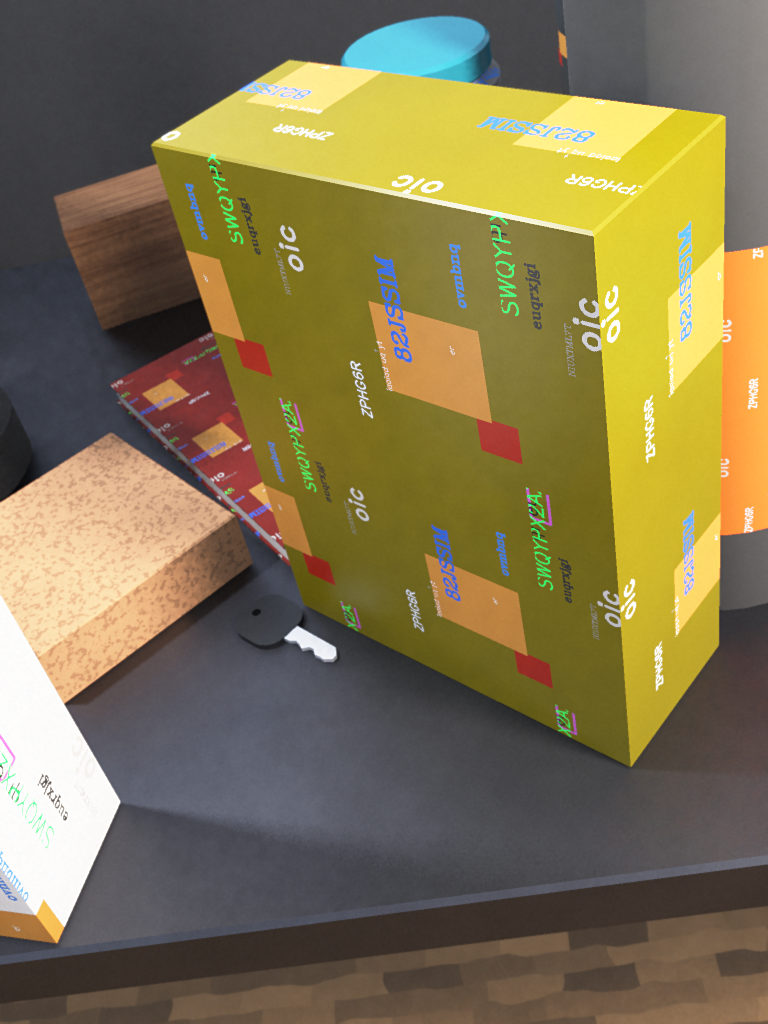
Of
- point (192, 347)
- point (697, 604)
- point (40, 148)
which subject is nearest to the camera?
point (697, 604)

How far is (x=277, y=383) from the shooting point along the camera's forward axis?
1.267 feet

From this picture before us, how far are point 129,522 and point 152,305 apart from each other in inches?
9.09

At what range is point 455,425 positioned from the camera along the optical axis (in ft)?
1.107

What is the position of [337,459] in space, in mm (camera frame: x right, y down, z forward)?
(-16, -18, 392)

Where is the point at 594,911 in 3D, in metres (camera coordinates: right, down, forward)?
(0.069, 0.131, 0.377)

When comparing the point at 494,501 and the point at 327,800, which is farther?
the point at 327,800

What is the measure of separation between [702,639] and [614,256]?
18.4 cm

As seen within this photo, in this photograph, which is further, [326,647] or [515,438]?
[326,647]

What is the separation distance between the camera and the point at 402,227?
29.9 centimetres

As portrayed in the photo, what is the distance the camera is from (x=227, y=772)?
0.425 m

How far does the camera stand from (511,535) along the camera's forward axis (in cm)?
35.4

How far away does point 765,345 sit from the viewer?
1.179ft

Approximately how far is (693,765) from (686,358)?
14.8 centimetres

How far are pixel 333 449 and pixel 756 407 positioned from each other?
0.460 feet

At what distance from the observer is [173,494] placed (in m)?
0.506

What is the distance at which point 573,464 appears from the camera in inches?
12.37
